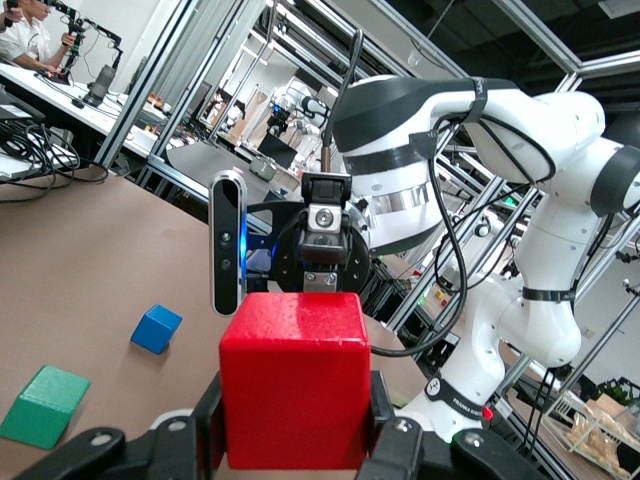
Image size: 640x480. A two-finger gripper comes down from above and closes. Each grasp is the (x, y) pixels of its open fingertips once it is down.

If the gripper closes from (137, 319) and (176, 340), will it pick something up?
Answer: Yes

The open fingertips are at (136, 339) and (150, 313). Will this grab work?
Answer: Yes

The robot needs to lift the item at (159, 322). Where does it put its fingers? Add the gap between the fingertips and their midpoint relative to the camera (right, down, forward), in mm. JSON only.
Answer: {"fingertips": [[136, 320], [175, 342]], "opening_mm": 72, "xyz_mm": [-270, 141, 625]}

